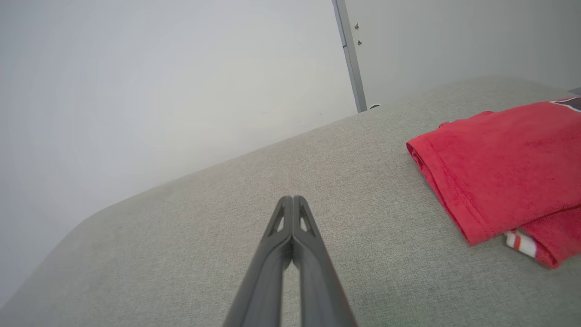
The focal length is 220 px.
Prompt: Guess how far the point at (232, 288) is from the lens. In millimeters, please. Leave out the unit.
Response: 229

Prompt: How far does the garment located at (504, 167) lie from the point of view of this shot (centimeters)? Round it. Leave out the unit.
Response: 19

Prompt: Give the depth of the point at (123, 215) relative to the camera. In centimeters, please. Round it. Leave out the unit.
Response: 47

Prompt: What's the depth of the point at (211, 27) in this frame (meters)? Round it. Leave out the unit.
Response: 0.53

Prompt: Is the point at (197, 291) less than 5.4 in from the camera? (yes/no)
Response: no

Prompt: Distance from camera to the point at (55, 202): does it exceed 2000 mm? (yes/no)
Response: no

